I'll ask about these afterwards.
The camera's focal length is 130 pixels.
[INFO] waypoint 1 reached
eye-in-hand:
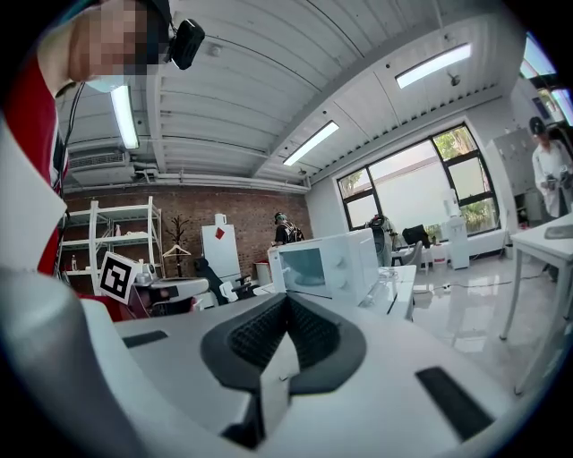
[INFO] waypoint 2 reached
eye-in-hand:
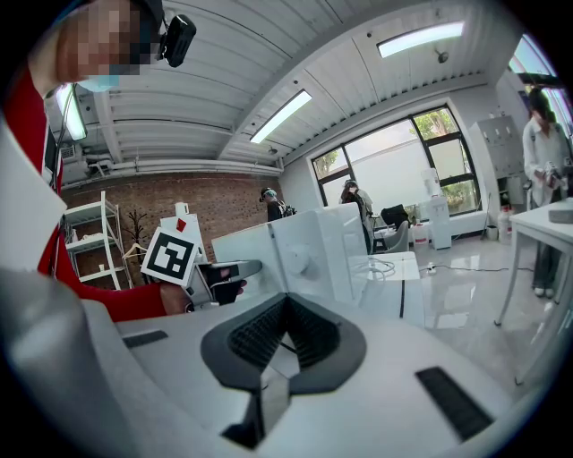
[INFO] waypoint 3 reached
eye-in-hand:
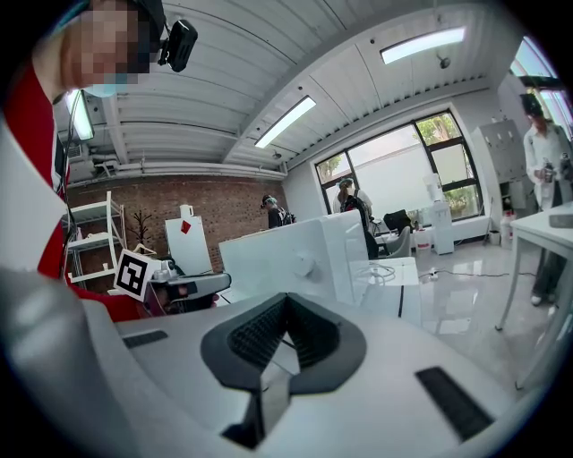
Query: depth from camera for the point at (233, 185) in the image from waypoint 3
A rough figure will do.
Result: 2.9 m
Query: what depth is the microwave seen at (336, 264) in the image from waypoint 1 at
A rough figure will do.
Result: 0.4 m
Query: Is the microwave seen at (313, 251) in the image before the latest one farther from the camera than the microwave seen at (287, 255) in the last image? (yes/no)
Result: No
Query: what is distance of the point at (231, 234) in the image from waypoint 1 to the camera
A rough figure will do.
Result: 2.1 m
